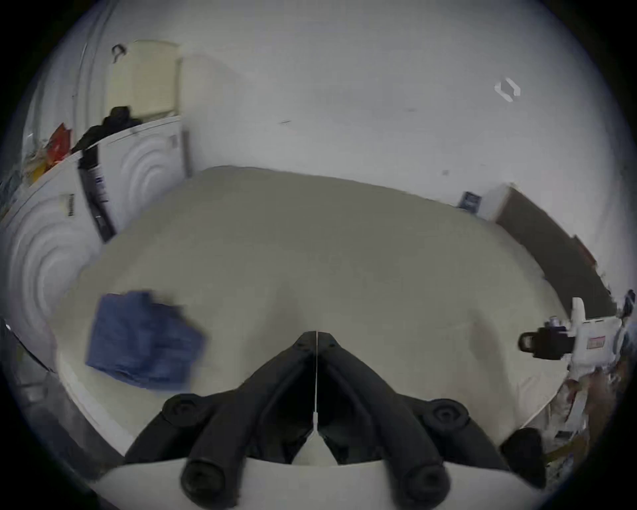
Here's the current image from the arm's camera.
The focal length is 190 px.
depth from camera for the spot at (186, 188)
=> About 0.718 meters.
depth from camera for the spot at (153, 257)
=> About 0.372 meters.
depth from camera for the spot at (226, 260)
=> About 0.403 meters.
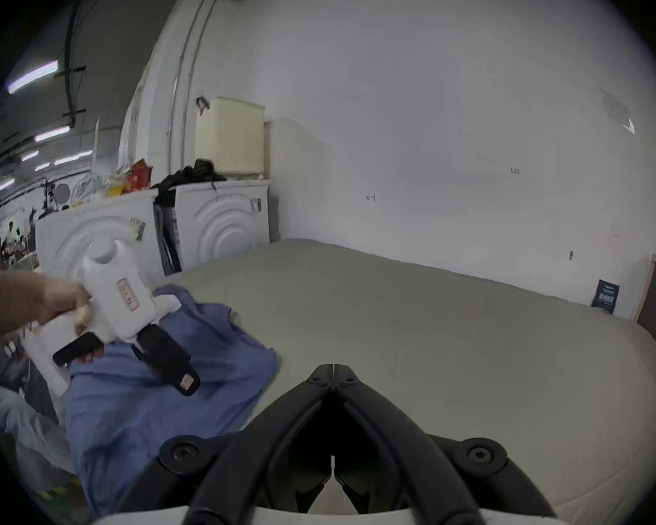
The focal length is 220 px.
depth from camera for the spot at (335, 207)
=> About 1.118 meters.
depth from camera for the spot at (370, 88)
=> About 0.822 meters.
depth from camera for the spot at (254, 295)
=> About 0.562 meters.
